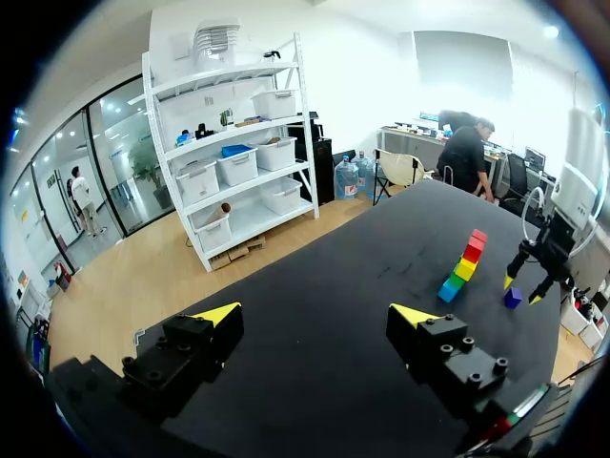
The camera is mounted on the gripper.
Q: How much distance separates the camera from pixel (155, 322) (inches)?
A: 39.4 inches
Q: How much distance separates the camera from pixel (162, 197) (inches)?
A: 89.5 inches
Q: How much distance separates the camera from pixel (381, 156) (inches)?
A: 62.4 inches
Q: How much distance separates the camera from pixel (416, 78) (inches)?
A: 93.2 inches
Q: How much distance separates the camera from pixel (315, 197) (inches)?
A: 71.3 inches
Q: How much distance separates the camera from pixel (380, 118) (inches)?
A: 96.6 inches
